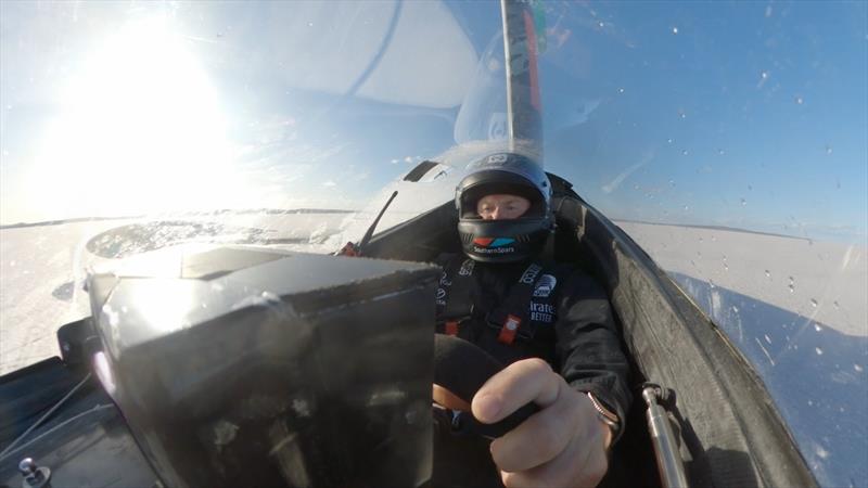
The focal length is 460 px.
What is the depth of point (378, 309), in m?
0.37
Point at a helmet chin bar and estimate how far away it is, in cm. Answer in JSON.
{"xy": [503, 239], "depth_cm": 111.1}
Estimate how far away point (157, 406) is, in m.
0.33
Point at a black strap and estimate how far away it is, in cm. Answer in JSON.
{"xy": [455, 291], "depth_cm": 110.0}
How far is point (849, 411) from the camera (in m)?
1.17
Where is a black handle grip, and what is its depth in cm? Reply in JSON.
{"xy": [468, 381], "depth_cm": 49.3}
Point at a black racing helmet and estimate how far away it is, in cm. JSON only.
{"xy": [503, 231], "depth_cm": 110.9}
